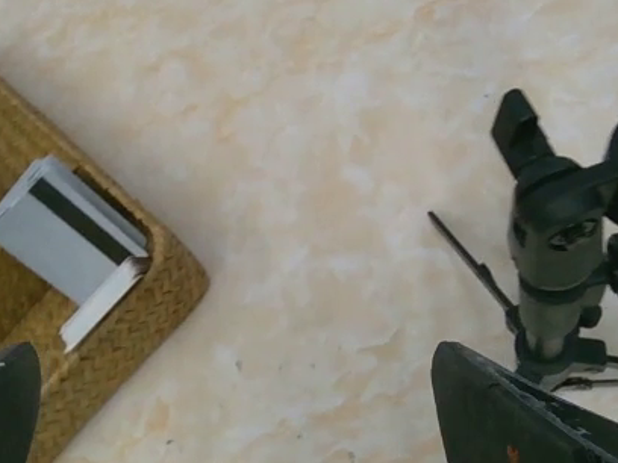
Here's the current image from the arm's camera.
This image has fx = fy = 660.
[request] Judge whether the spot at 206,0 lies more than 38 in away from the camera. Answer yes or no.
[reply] no
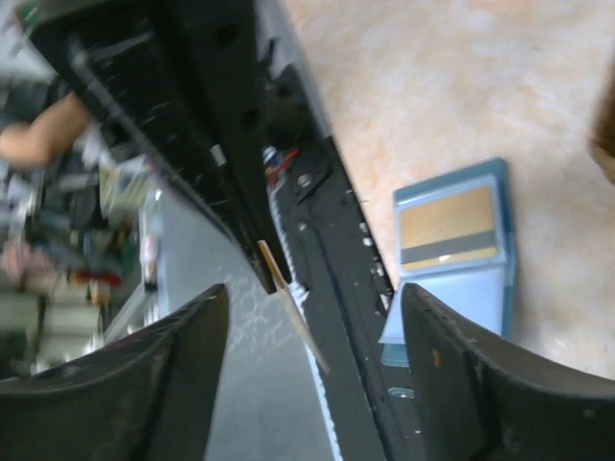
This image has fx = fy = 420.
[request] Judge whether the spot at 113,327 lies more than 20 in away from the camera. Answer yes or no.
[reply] yes
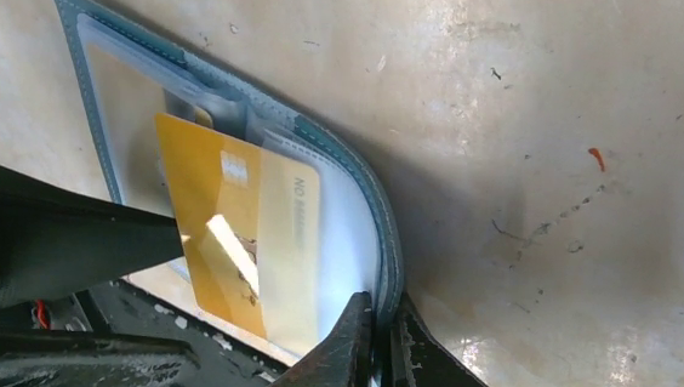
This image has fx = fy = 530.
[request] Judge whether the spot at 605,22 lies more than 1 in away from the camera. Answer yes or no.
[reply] yes
